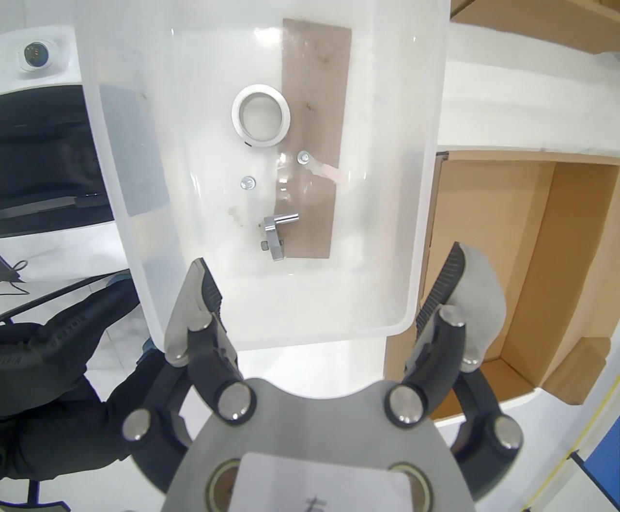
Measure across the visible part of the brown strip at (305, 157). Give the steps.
Real size ≈ 21.6 cm
Opposite edges: (296, 257), (318, 23)
Apparent size = √((318 - 296)² + (257 - 23)²) = 235 px
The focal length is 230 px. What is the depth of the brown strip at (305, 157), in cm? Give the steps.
Distance from the camera = focal length · real size / apparent size = 230 · 21.6 / 235 = 21.1 cm
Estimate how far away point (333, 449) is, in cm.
5.0
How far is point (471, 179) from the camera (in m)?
0.252
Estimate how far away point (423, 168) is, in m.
0.147
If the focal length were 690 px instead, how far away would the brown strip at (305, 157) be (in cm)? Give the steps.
Distance from the camera = focal length · real size / apparent size = 690 · 21.6 / 235 = 63.4 cm
